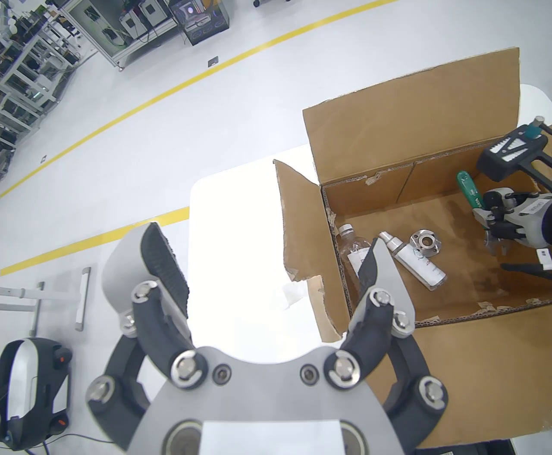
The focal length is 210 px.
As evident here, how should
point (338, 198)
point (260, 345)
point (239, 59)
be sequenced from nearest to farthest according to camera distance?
point (338, 198) < point (260, 345) < point (239, 59)

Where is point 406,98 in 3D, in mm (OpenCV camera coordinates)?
(195, -188, 279)

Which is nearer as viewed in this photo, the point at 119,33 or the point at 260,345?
the point at 260,345

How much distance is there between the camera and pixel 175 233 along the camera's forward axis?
1.425 meters

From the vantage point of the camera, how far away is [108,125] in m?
2.235

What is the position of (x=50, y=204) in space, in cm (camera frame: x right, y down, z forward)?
(-245.0, -29.3, 214.9)

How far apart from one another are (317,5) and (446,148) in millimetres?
2465

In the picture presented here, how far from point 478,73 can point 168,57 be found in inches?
121.92

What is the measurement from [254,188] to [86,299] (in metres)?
1.784

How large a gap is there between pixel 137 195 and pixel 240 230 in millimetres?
1536

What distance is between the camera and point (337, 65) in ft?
4.771

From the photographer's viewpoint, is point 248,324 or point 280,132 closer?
point 248,324

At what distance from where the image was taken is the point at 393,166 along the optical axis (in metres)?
0.330

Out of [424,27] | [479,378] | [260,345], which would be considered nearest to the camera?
[479,378]

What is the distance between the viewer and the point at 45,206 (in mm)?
2172

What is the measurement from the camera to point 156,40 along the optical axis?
2.590 m

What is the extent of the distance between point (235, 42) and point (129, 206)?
6.223ft

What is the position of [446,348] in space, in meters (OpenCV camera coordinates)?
(0.209, 0.140, 0.227)

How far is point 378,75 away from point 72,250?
9.212 ft

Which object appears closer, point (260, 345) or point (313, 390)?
point (313, 390)

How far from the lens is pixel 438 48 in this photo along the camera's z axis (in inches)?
48.72

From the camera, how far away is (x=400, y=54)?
4.325 feet

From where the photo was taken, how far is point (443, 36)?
1.257 meters
